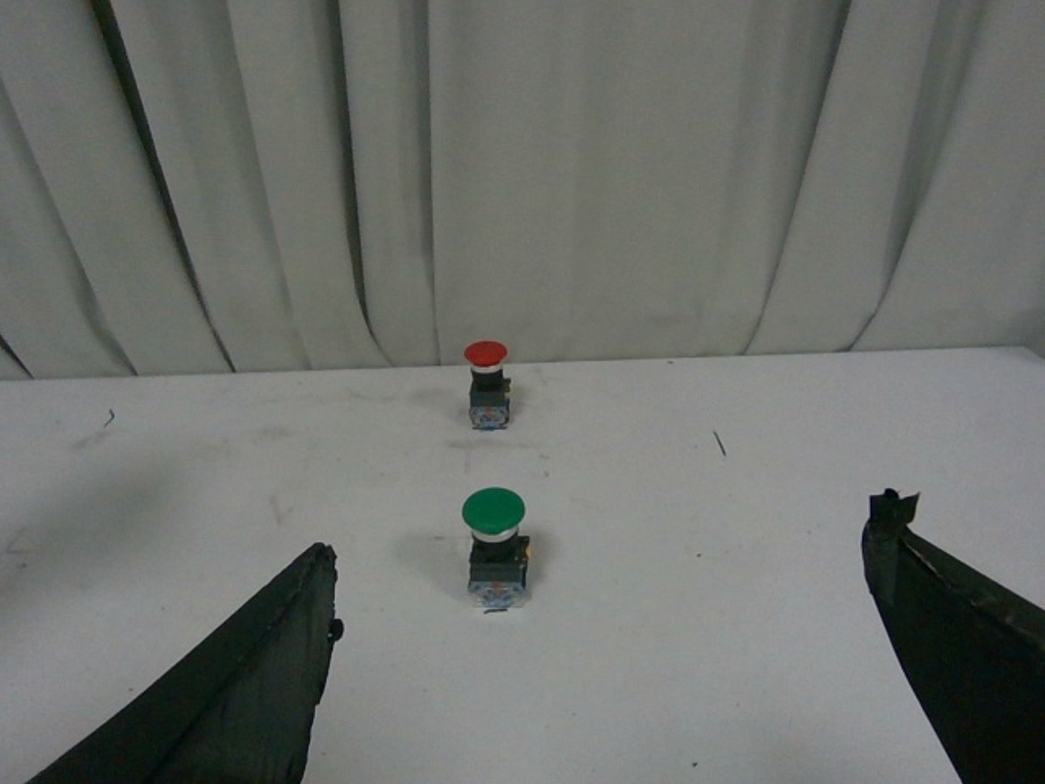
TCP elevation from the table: 26.4 cm.
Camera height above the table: 33.5 cm.
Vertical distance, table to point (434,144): 23.7 cm.
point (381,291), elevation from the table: 9.6 cm.
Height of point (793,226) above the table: 15.4 cm.
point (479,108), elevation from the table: 26.6 cm.
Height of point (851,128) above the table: 24.1 cm.
